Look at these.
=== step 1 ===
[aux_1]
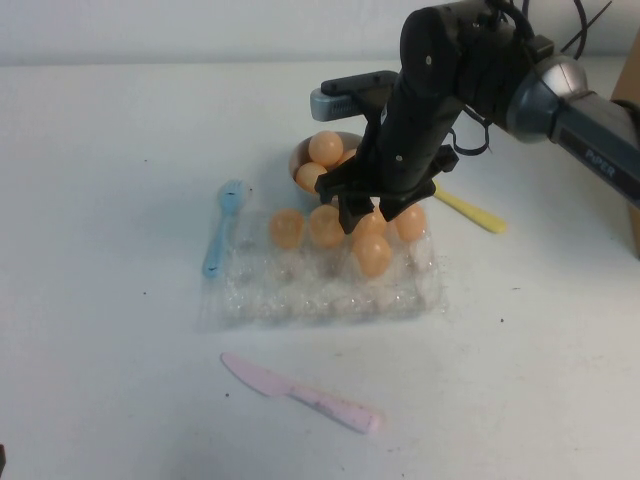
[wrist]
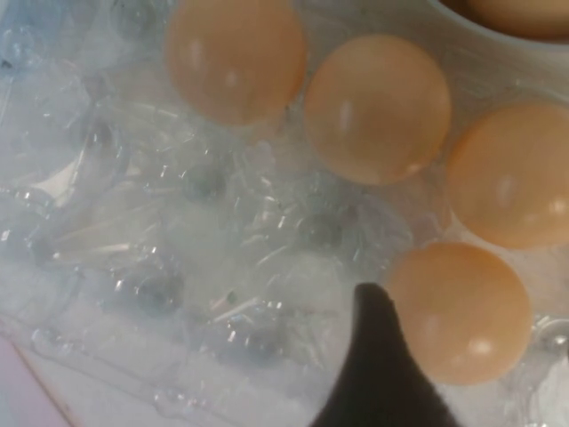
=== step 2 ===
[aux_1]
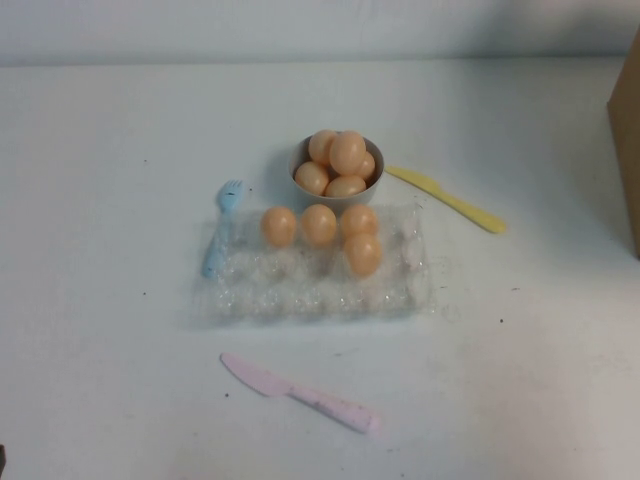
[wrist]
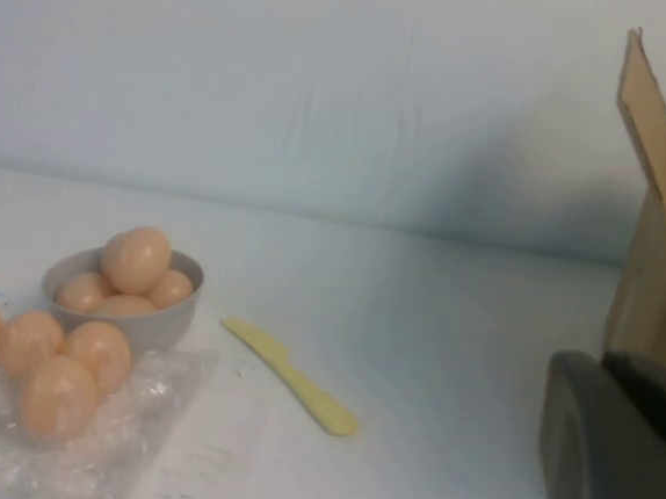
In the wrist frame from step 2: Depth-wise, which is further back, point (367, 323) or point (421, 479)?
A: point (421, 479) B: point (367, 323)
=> B
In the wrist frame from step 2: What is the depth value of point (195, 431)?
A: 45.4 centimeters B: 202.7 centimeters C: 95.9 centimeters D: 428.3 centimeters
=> A
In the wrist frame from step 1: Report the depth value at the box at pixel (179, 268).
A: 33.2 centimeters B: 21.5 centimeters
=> B
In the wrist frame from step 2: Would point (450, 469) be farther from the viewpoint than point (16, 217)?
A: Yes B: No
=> B
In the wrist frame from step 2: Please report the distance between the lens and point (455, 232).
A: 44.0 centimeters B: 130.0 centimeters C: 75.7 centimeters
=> C
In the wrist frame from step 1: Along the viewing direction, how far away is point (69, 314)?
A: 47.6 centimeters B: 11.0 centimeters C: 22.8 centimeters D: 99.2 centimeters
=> C
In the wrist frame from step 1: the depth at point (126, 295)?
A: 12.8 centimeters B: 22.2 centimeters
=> B
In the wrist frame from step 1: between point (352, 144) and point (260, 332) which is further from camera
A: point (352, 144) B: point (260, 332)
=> B
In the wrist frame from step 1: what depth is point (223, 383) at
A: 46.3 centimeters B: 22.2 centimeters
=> B
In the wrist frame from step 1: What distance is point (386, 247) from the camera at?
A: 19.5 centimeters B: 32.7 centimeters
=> A
